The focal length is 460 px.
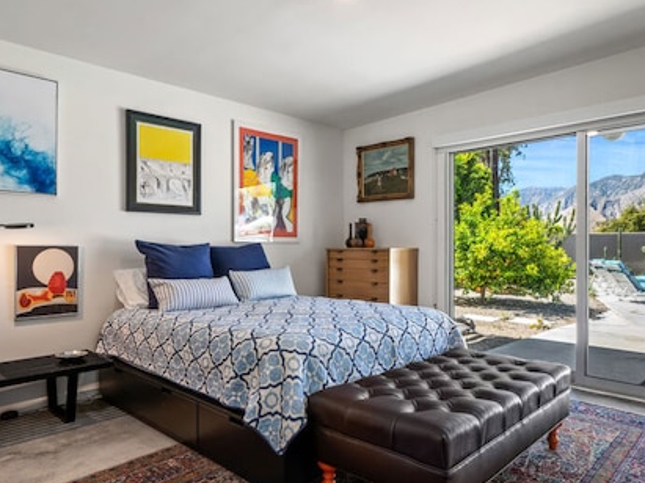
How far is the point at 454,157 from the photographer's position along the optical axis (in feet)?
15.2

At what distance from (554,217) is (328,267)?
230 cm

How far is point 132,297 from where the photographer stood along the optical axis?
352cm

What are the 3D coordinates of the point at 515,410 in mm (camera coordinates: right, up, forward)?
(860, -752, 2041)

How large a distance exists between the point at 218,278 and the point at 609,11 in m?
3.17

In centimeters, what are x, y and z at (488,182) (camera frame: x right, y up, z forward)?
(158, 56, 440)

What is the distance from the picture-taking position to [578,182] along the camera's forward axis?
147 inches

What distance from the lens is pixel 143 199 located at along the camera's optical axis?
3827mm

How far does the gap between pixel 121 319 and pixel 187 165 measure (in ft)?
4.84

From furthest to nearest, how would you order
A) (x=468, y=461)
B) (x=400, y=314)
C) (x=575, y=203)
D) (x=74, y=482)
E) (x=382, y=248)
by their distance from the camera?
(x=382, y=248) → (x=575, y=203) → (x=400, y=314) → (x=74, y=482) → (x=468, y=461)

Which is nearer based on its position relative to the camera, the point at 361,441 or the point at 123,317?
the point at 361,441

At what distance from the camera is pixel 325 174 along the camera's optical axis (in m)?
5.37

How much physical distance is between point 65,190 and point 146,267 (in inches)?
31.6

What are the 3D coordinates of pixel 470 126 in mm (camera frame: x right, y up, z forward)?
(1375, 1071, 4330)

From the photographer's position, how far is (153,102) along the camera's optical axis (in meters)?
3.91

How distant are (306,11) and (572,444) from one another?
294 cm

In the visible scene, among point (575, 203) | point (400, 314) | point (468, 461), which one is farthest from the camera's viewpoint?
point (575, 203)

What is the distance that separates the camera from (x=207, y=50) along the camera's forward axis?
3.33 metres

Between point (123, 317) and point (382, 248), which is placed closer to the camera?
point (123, 317)

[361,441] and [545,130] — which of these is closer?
[361,441]

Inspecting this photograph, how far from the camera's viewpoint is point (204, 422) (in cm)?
247

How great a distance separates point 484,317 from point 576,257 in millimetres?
1057

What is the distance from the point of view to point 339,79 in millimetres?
3904
